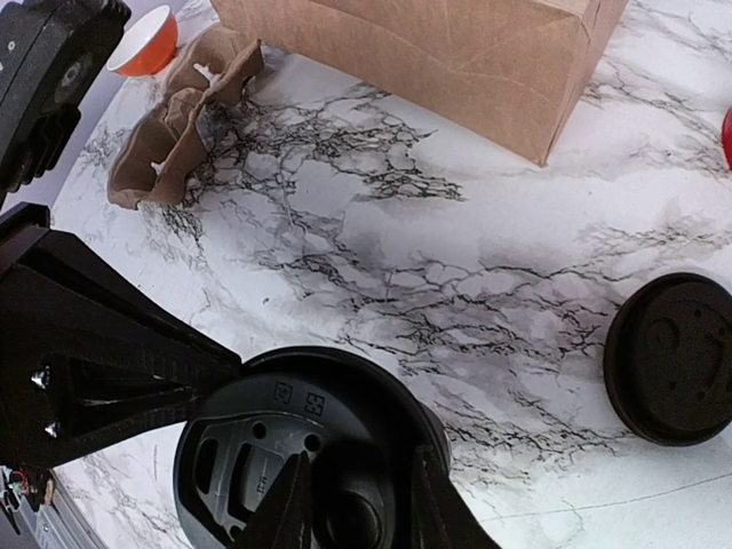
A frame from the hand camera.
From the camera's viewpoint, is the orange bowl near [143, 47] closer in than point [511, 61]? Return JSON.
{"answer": false}

